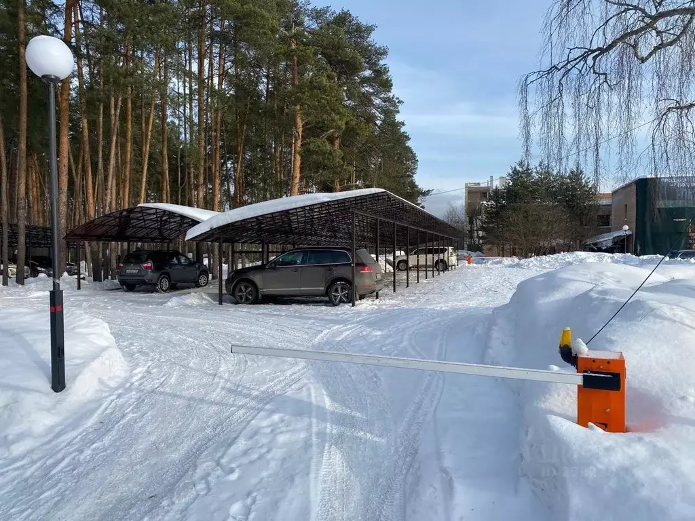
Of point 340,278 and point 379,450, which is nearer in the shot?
point 379,450

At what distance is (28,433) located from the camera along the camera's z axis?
415cm

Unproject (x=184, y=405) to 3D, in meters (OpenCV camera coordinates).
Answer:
(-1.74, 1.54, 4.91)

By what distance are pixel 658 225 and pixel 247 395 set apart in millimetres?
5082

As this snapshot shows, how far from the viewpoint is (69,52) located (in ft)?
16.5

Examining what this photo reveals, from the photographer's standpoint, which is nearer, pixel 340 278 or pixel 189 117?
pixel 340 278

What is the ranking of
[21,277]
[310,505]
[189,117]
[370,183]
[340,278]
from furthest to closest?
[370,183] → [189,117] → [21,277] → [340,278] → [310,505]

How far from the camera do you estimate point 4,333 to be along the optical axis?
6.16 meters

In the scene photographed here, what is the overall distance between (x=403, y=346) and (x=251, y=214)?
6.31 m

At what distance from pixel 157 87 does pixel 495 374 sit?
61.6 ft

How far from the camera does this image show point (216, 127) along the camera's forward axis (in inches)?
969

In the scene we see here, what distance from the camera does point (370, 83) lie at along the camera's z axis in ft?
86.5

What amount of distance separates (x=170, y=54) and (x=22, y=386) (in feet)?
63.1

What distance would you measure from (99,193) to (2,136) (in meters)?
9.66

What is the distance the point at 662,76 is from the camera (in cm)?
454

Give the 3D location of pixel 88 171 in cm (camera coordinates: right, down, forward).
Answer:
(-1190, -410, 2119)

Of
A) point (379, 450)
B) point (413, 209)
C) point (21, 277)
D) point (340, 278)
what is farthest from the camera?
point (21, 277)

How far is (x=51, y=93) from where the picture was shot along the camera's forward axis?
16.8ft

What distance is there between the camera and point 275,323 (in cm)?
974

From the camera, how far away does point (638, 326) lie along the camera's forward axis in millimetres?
4207

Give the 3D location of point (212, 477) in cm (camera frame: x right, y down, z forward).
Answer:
(-99, 159, 339)

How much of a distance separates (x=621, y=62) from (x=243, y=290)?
11.0 m

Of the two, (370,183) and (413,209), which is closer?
(413,209)
